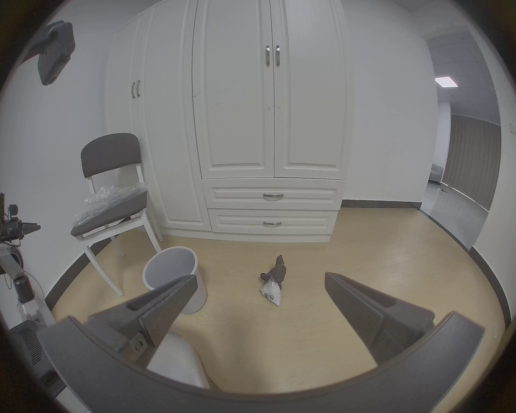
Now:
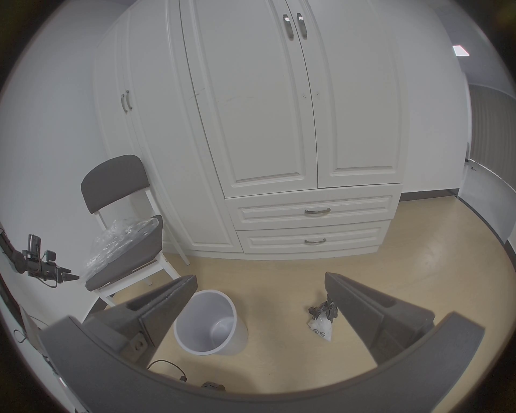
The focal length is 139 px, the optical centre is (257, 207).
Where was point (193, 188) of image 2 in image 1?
[178, 168]
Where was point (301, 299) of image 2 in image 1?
[257, 271]
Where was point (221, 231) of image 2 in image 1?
[195, 209]
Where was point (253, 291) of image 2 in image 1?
[216, 263]
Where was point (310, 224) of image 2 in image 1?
[267, 207]
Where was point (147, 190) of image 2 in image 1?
[138, 166]
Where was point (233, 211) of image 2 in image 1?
[207, 190]
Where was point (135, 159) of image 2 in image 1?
[133, 137]
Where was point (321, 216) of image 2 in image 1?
[276, 200]
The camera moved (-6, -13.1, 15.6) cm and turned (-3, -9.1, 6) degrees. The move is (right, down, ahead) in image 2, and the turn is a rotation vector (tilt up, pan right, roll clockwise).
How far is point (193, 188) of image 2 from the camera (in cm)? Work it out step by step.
Same point in image 1: (178, 168)
Lens distortion: too large to triangulate
Depth ≈ 62.2 cm
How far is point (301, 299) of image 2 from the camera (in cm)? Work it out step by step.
Same point in image 1: (257, 271)
Lens distortion: too large to triangulate
Depth ≈ 56.6 cm
